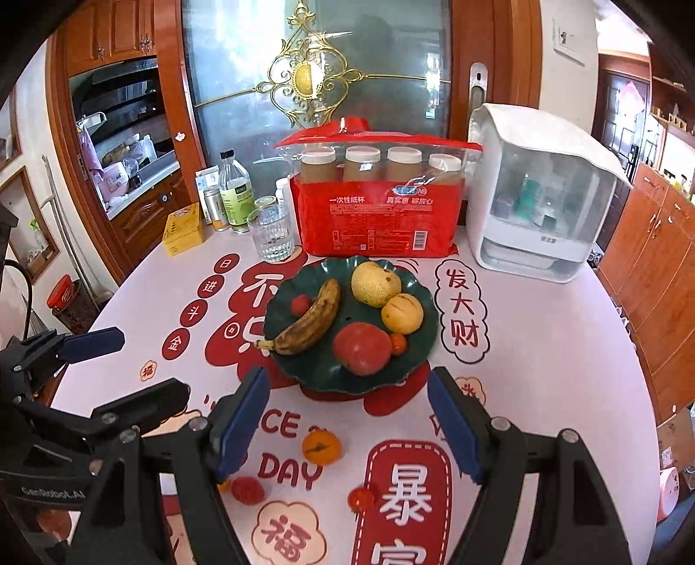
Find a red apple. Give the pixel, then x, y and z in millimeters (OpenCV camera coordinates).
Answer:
(363, 348), at (16, 52, 281)

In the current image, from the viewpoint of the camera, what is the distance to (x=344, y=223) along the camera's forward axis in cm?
42.6

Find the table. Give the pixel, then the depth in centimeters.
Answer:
(543, 348), 32.4 centimeters

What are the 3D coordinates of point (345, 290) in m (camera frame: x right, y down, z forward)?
(-0.004, -0.013, 0.411)

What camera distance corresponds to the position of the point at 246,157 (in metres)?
0.55

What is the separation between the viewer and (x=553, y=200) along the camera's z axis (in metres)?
0.32

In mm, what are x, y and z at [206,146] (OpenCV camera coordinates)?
(-371, -400, 538)

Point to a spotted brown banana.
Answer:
(311, 322)

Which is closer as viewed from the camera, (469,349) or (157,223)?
(469,349)

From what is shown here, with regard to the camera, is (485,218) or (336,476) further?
(485,218)

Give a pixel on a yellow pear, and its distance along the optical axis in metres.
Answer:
(376, 283), 0.347 metres

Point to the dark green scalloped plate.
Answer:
[417,352]

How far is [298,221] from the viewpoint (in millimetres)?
455

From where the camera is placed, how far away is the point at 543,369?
300mm

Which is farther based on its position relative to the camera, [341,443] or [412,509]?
[341,443]

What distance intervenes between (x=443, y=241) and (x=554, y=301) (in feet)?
0.81

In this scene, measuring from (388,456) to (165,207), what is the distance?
5.610 feet

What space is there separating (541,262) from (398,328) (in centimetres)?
32.8

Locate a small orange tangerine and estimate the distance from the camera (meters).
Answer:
(322, 446), 0.230 meters

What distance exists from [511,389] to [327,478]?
9.98 inches

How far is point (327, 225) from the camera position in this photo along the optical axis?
431 mm

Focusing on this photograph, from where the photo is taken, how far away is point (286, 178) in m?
0.54

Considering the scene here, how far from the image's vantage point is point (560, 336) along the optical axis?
0.33 meters
